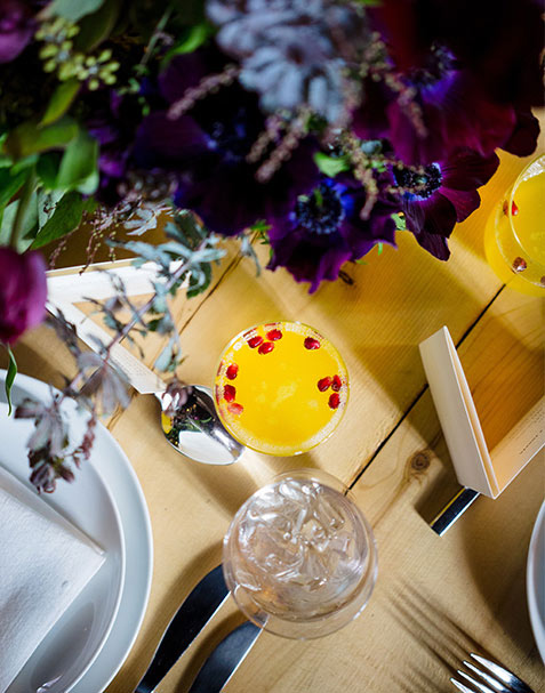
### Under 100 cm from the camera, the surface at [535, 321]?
Yep.

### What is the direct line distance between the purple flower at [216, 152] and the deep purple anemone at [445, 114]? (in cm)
9.1 cm.

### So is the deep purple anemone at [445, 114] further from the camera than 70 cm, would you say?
Nope.

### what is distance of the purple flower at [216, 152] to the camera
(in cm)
35.9 cm.

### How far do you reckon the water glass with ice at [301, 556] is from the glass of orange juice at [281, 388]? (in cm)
11.2 cm.

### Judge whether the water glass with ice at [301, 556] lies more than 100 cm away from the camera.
Nope.

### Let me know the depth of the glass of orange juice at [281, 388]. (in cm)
57.3 cm.

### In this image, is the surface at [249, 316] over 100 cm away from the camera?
Nope.

